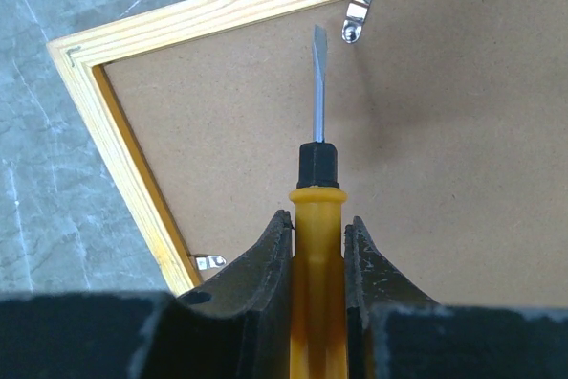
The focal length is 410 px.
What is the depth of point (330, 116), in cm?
19.1
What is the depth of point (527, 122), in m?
0.186
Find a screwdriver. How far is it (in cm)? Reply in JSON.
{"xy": [317, 196], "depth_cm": 12.6}
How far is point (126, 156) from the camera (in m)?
0.199
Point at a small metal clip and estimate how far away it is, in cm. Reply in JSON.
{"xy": [360, 0], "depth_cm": 17.0}
